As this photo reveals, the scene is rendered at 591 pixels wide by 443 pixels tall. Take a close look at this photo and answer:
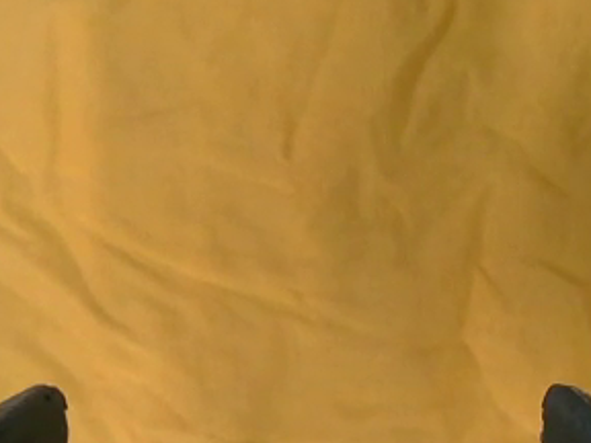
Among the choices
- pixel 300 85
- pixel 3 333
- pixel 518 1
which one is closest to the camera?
pixel 518 1

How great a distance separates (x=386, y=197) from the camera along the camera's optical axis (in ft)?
0.73

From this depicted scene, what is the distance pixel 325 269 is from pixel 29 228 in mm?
100

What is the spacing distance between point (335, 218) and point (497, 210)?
0.04 m

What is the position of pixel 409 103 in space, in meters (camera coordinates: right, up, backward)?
(0.031, 0.031, -0.219)

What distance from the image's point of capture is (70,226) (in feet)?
0.85

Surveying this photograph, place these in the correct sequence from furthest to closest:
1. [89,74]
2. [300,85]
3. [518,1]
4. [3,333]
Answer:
[3,333]
[89,74]
[300,85]
[518,1]

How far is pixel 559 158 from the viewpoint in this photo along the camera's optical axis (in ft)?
0.68

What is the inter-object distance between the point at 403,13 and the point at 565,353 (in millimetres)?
101

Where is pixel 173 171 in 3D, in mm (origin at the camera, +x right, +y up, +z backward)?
(-36, 15, -244)

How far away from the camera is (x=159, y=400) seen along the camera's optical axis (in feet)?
0.84

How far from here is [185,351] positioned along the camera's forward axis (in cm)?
25.1

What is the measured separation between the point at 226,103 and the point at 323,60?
3.1cm

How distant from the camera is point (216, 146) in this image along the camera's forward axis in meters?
0.24

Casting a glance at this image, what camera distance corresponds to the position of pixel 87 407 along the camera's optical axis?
0.27 m

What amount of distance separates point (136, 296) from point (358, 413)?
0.258ft

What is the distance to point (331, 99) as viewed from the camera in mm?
226

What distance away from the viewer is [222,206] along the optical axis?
24.0 centimetres

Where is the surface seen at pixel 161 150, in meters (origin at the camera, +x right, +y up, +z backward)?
(-0.040, 0.021, -0.245)

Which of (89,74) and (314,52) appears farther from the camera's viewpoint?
(89,74)

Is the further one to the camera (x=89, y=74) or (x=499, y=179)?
(x=89, y=74)

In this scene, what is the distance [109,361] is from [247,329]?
5.1 centimetres
